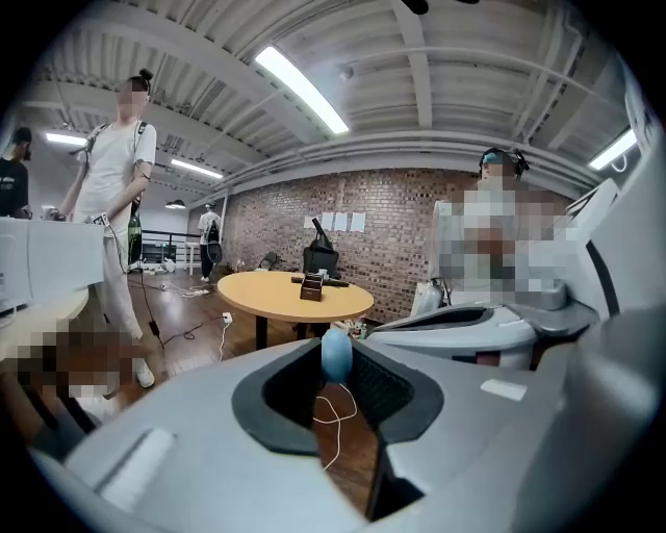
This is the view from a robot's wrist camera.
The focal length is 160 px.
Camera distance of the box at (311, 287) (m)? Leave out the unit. 0.82
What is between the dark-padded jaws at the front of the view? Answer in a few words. A blue, rounded object
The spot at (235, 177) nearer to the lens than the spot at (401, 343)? no
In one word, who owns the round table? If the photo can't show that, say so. Unknown
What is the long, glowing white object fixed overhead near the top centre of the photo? It is a ceiling light.
